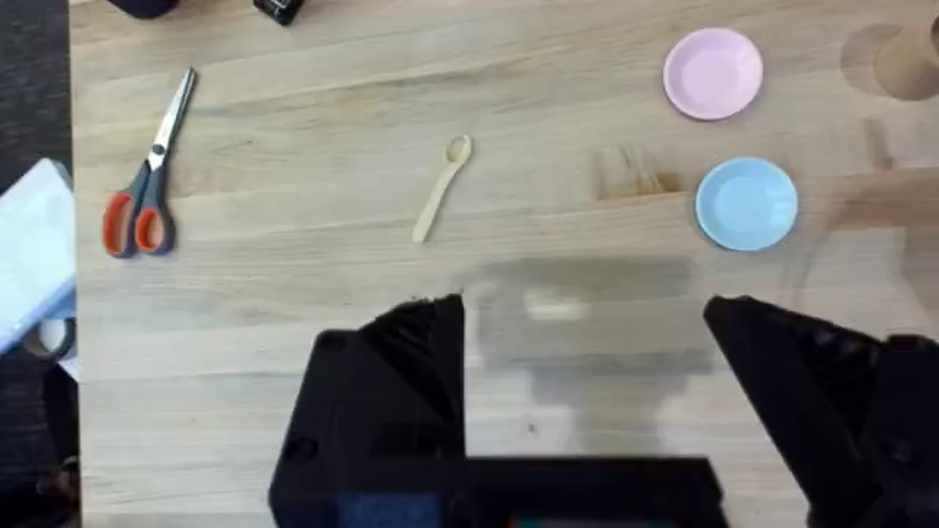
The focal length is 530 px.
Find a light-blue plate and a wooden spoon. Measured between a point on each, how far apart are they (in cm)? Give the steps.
Light-blue plate: at (746, 203), depth ≈ 45.2 cm
Wooden spoon: at (440, 187), depth ≈ 50.3 cm
Offset across the image ≈ 26.2 cm
Depth offset = 50.3 - 45.2 = 5.1 cm
Distance = √(offset across the image² + depth offset²) = √(26.2² + 5.1²) = 26.7 cm
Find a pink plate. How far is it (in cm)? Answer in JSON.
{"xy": [713, 74], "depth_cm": 46.2}
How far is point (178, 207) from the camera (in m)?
0.553
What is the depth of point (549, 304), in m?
0.482
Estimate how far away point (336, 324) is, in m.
0.516
